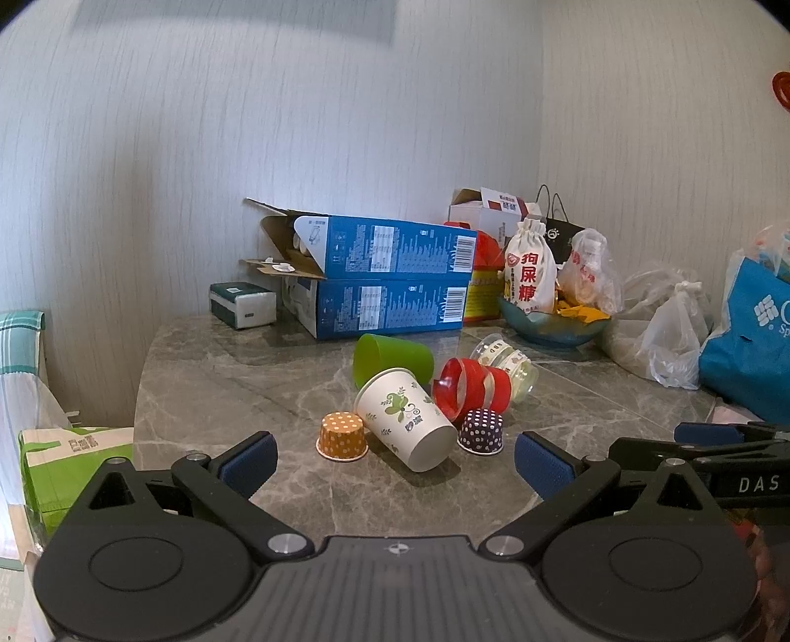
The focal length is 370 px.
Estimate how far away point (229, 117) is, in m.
0.592
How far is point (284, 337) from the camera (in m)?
0.615
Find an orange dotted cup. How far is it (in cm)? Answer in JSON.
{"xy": [341, 440], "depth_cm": 31.5}
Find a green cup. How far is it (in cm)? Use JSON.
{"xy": [376, 353], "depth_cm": 41.7}
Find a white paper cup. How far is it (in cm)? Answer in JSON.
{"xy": [393, 406], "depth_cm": 31.4}
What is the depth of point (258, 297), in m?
0.636
